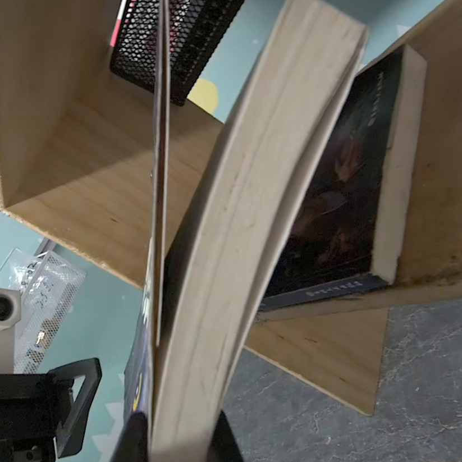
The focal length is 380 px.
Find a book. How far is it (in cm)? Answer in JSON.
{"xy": [343, 247], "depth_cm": 19.4}
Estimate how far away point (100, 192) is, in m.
0.352
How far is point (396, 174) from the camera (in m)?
0.192
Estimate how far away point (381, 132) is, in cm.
21.2
